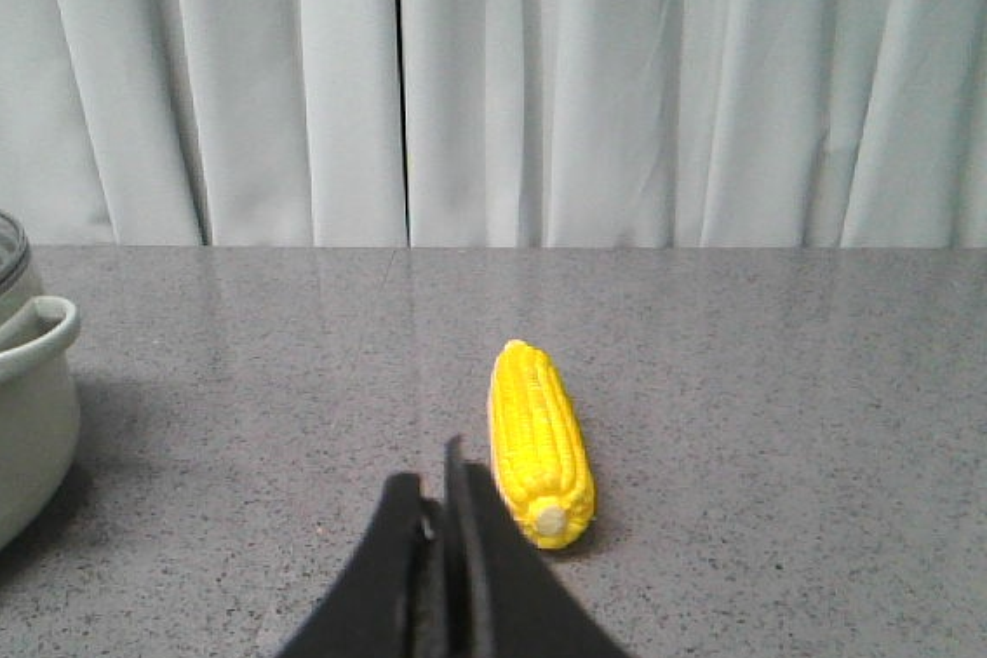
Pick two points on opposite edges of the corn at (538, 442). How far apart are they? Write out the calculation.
Actual size ≈ 4.6 cm
Endpoints: (492, 455), (579, 432)
Size in pixels = √((579 − 492)² + (455 − 432)²) = 90 px
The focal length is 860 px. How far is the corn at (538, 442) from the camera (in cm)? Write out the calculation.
Distance from the camera = focal length × actual size / size in pixels = 860 × 4.6 / 90 = 44.0 cm
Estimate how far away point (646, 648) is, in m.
0.37
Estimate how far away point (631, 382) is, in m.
0.57
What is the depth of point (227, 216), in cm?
81.6
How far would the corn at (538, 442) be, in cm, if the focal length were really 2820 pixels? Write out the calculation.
Distance from the camera = focal length × actual size / size in pixels = 2820 × 4.6 / 90 = 144.1 cm
